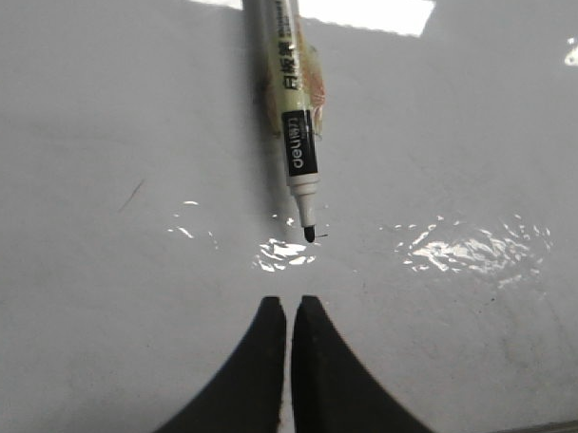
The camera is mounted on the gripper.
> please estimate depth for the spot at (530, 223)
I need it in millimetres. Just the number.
267
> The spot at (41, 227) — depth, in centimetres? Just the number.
19.5
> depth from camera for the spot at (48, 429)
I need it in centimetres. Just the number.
19.4
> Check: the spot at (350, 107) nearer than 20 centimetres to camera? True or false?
false
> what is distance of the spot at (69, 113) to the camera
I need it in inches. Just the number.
7.8
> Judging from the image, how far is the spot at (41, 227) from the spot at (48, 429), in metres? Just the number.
0.081
